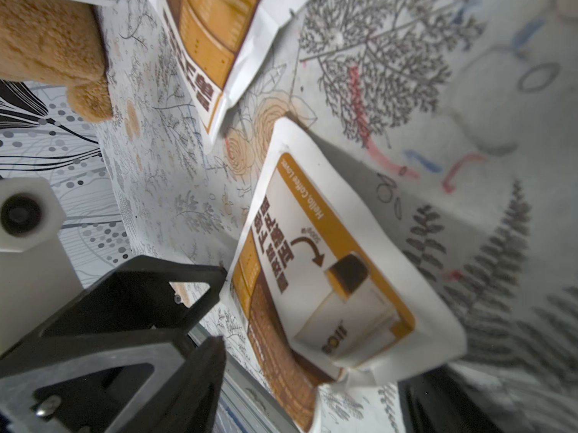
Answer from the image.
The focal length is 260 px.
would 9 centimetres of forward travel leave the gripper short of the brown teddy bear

Yes.

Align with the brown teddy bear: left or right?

Left.

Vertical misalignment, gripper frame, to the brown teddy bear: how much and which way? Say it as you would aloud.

Up by eleven centimetres.

